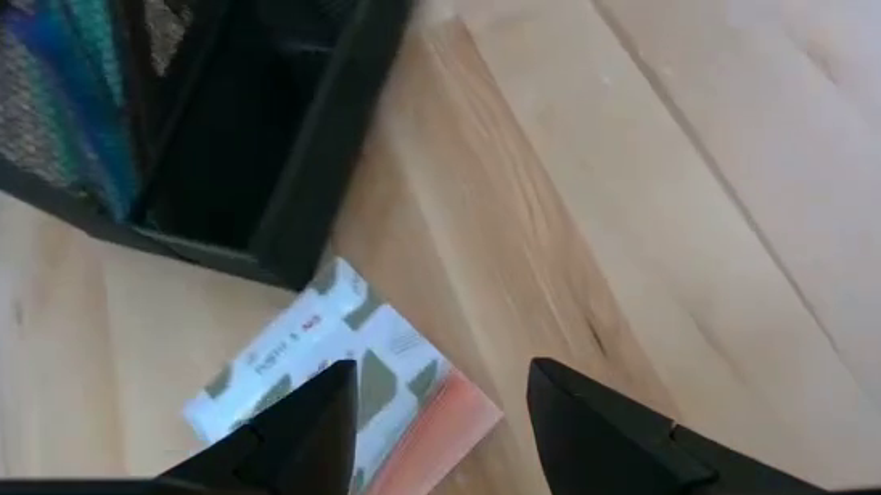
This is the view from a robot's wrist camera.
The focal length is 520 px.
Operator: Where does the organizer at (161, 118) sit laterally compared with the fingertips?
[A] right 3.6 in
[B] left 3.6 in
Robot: B
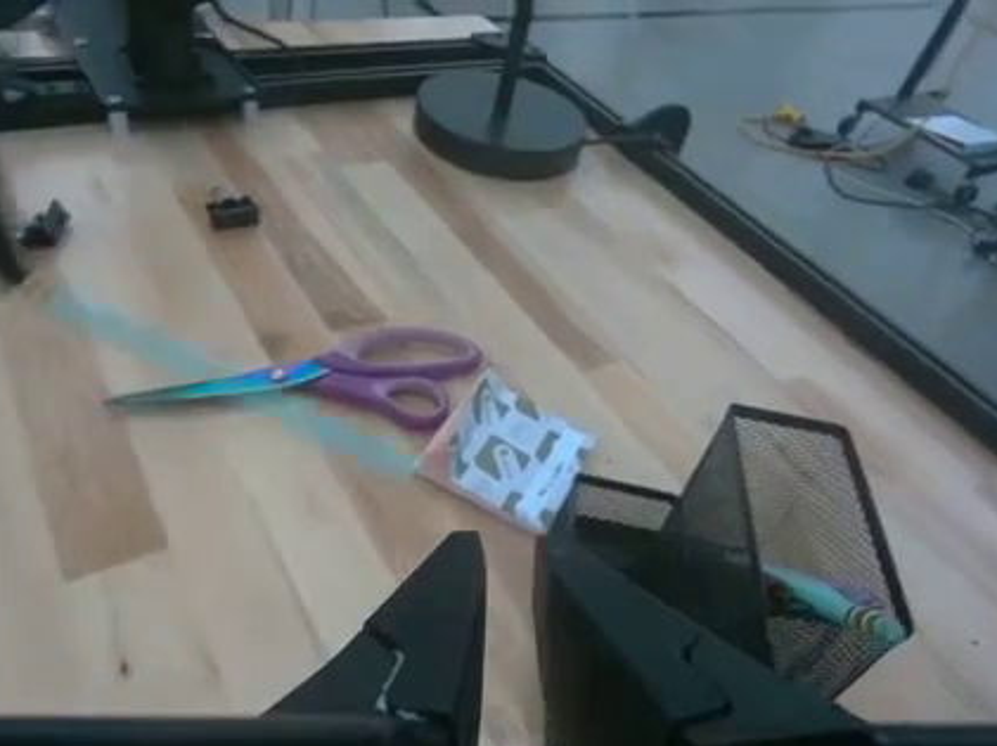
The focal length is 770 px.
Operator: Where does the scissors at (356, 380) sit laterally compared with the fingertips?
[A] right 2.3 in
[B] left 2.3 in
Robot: B
